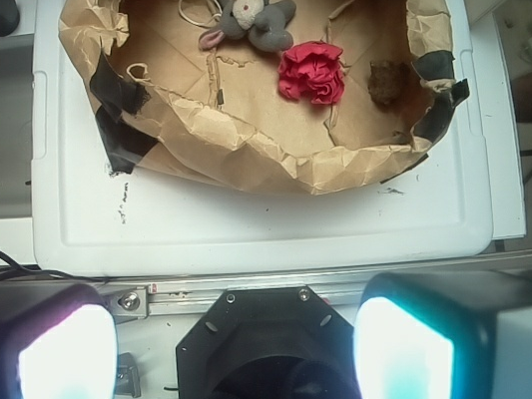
Input: Set the gripper width for the red paper ball at (x=312, y=73): how wide is it?
Output: Best guess: 5.4 cm.
Input: What is the true 3D distance from the rock at (x=384, y=83) to the white lid at (x=252, y=221)?
Output: Roughly 16.3 cm.
Input: How wide should I open the fingers to get around the rock at (x=384, y=83)?
Output: 2.8 cm wide.
